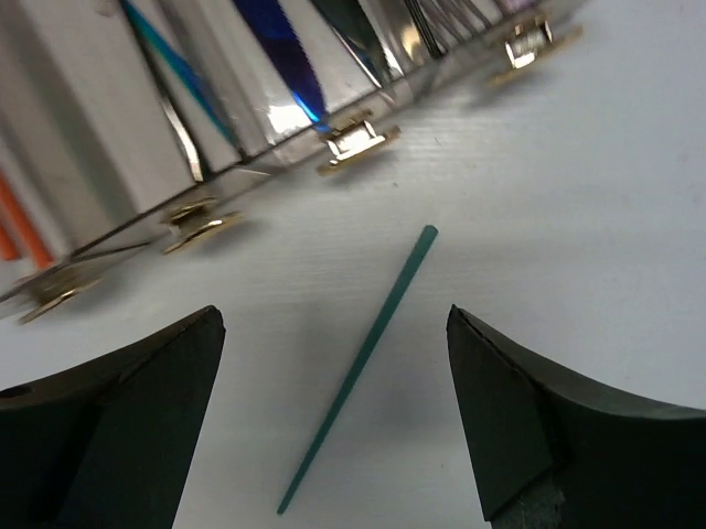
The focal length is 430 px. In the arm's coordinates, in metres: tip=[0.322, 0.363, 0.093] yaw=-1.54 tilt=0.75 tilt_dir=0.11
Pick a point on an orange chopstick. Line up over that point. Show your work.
Orange chopstick: at (42, 259)
Where the gripper would land: (353, 281)
Error right in the image ≈ -0.166 m
Error up in the image ≈ 0.010 m
Image right, in the arm's axes = (cos(yaw), sin(yaw)) = (cos(-1.54), sin(-1.54)) = (0.031, -1.000)
Image up, in the arm's axes = (-sin(yaw), cos(yaw)) = (1.000, 0.031)
Move = error right × image right + error up × image up = -0.166 × (0.031, -1.000) + 0.010 × (1.000, 0.031) = (0.005, 0.166) m
Goal = tip + move = (0.322, 0.363) + (0.005, 0.166) = (0.327, 0.529) m
Length of the move = √(0.005² + 0.166²) = 0.166 m
Lined up to begin with (within 0.02 m)? 0.166 ≥ 0.02, so no
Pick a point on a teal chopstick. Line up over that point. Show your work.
Teal chopstick: at (430, 231)
Where the gripper would land: (353, 281)
Error right in the image ≈ 0.039 m
Error up in the image ≈ 0.027 m
Image right, in the arm's axes = (cos(yaw), sin(yaw)) = (cos(-1.54), sin(-1.54)) = (0.031, -1.000)
Image up, in the arm's axes = (-sin(yaw), cos(yaw)) = (1.000, 0.031)
Move = error right × image right + error up × image up = 0.039 × (0.031, -1.000) + 0.027 × (1.000, 0.031) = (0.028, -0.038) m
Goal = tip + move = (0.322, 0.363) + (0.028, -0.038) = (0.350, 0.325) m
Length of the move = √(0.028² + (-0.038)²) = 0.047 m
Lined up to begin with (within 0.02 m)? 0.047 ≥ 0.02, so no
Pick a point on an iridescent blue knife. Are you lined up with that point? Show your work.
Iridescent blue knife: at (266, 17)
Where the gripper would land: (353, 281)
Error right in the image ≈ -0.042 m
Error up in the image ≈ 0.128 m
Image right, in the arm's axes = (cos(yaw), sin(yaw)) = (cos(-1.54), sin(-1.54)) = (0.031, -1.000)
Image up, in the arm's axes = (-sin(yaw), cos(yaw)) = (1.000, 0.031)
Move = error right × image right + error up × image up = -0.042 × (0.031, -1.000) + 0.128 × (1.000, 0.031) = (0.127, 0.046) m
Goal = tip + move = (0.322, 0.363) + (0.127, 0.046) = (0.449, 0.409) m
Length of the move = √(0.127² + 0.046²) = 0.135 m
Lined up (within 0.02 m)? 0.135 ≥ 0.02, so no
